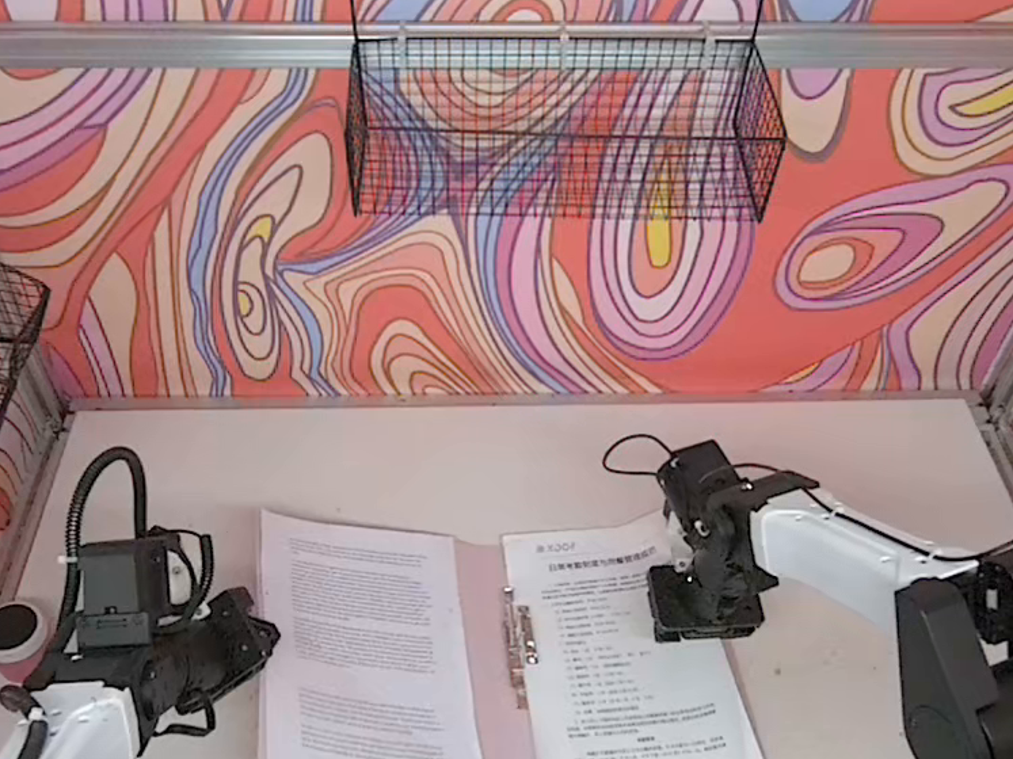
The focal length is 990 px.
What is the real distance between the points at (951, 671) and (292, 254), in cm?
82.9
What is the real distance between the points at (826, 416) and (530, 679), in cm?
56.9
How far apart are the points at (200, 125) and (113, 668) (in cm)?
61.4
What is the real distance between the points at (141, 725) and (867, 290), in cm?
95.1
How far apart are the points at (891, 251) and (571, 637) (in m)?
0.581
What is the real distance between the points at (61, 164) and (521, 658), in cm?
69.2
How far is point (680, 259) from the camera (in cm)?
114.2
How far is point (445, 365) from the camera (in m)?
1.249
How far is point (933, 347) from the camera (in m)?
1.241
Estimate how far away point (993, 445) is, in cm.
123.4
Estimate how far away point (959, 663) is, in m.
0.565
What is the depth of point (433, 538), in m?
1.077
